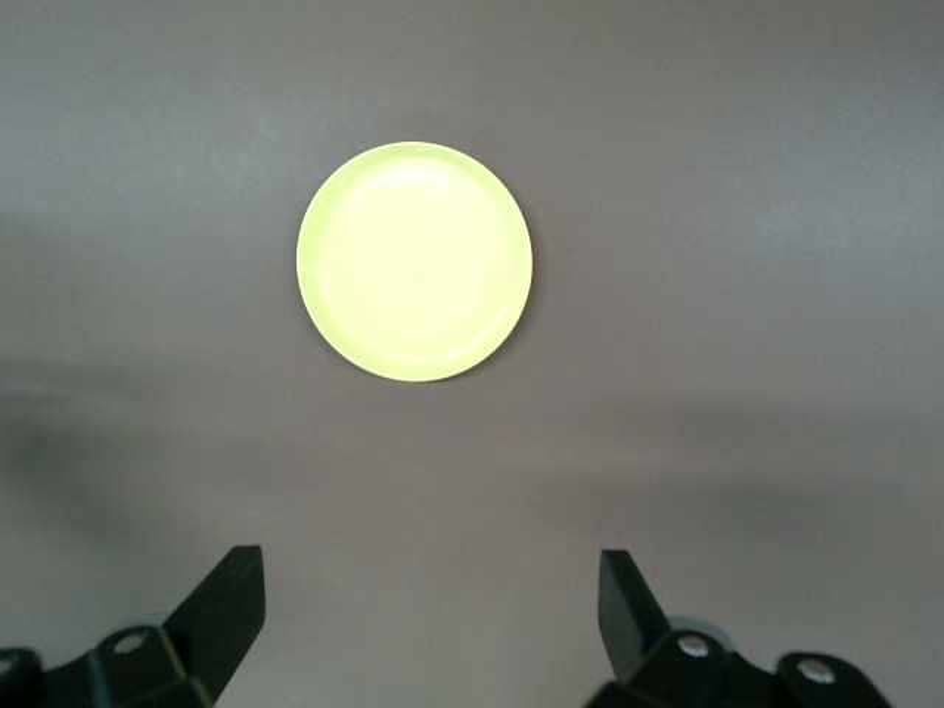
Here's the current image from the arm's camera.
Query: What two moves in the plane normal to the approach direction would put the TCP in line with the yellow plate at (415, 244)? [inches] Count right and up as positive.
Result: [-1.3, 4.5]
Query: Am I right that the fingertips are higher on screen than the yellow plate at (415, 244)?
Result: no
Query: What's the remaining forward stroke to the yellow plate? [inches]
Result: 12.0
